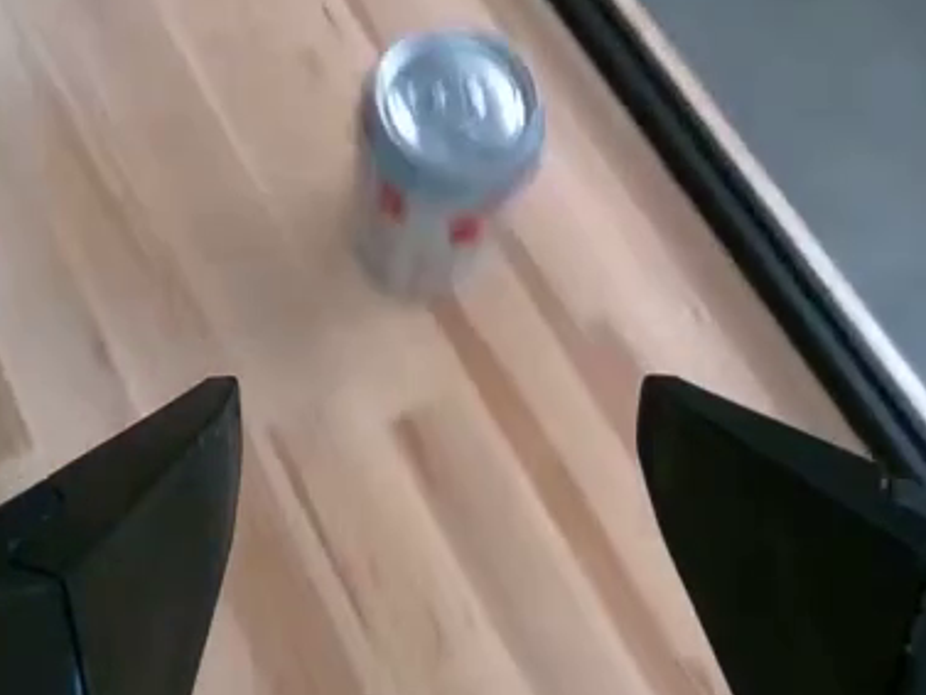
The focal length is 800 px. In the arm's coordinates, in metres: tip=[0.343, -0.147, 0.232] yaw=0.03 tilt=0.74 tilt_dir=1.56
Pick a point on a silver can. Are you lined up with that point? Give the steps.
Silver can: at (450, 104)
Spot straight below the gripper: (379, 528)
Offset right in the picture ≈ 0.018 m
Offset up in the picture ≈ 0.123 m
Picture right, in the arm's axes = (cos(yaw), sin(yaw)) = (cos(0.03), sin(0.03)) = (1.000, 0.030)
Picture up, in the arm's axes = (-sin(yaw), cos(yaw)) = (-0.030, 1.000)
Move = offset right × picture right + offset up × picture up = 0.018 × (1.000, 0.030) + 0.123 × (-0.030, 1.000) = (0.014, 0.124) m
Target = tip + move = (0.343, -0.147) + (0.014, 0.124) = (0.357, -0.023) m
Distance to move = √(0.014² + 0.124²) = 0.125 m
Lined up (within 0.02 m)? 0.125 ≥ 0.02, so no
